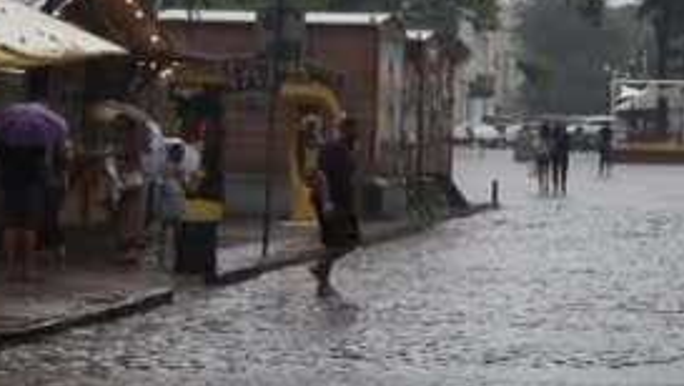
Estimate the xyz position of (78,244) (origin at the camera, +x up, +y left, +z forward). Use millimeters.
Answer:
(-591, 3029, 23467)

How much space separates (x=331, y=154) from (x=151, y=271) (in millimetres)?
2263

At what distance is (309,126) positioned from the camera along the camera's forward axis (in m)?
24.2

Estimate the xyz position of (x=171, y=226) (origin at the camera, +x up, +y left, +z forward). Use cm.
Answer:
(-37, 188, 2242)

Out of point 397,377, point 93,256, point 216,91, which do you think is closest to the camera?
point 397,377

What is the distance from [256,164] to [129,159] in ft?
36.0

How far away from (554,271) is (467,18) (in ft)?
189

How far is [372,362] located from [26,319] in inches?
121

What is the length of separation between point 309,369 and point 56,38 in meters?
7.05

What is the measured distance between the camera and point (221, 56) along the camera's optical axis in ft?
106

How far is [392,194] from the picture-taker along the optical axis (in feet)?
108

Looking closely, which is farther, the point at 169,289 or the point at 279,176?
the point at 279,176

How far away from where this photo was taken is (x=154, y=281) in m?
19.1

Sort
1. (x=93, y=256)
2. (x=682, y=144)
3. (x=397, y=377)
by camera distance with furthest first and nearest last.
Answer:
(x=682, y=144) > (x=93, y=256) > (x=397, y=377)

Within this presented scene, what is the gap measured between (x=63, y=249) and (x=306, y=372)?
9198 mm

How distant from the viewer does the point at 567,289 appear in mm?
19947

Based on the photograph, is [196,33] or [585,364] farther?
[196,33]

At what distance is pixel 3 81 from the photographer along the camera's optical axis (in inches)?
913

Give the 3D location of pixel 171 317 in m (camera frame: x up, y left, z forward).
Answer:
(-1.03, 1.41, 16.88)

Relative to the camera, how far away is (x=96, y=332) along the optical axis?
15576mm

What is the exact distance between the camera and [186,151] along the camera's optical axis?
23572 mm

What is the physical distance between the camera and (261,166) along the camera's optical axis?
32.8m

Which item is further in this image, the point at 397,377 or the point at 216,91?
the point at 216,91
